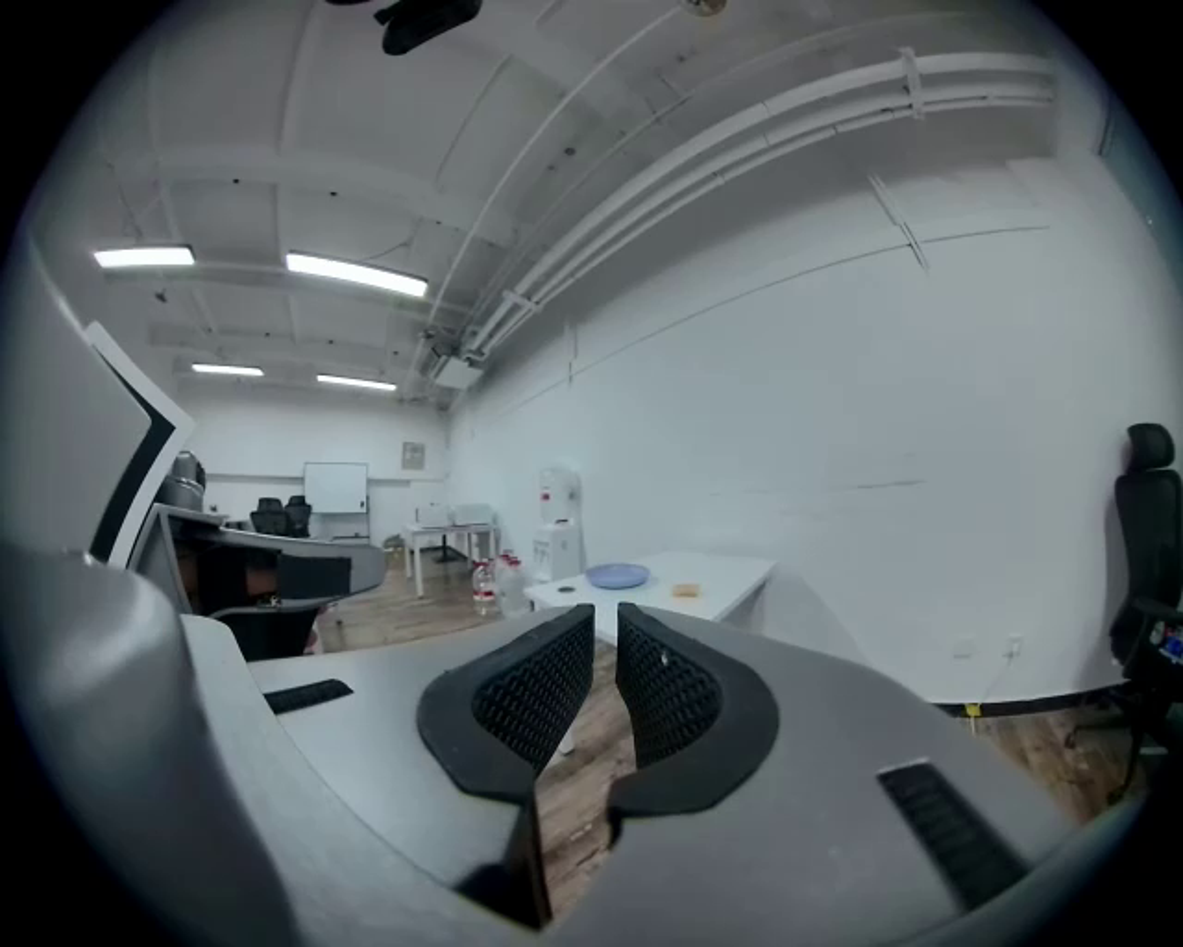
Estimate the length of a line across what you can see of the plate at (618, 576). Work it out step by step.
True size ≈ 23.1 cm
Edge pixels: (586, 577), (647, 577)
Apparent size = 647 - 586 = 61 px
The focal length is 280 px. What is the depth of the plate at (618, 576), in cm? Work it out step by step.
Distance = focal length × true size / apparent size = 280 × 23.1 / 61 = 106.0 cm
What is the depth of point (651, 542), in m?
1.69
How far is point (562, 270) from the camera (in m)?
1.77
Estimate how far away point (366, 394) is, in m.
4.36
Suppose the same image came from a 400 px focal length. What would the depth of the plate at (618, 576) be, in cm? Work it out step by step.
Distance = focal length × true size / apparent size = 400 × 23.1 / 61 = 151.5 cm
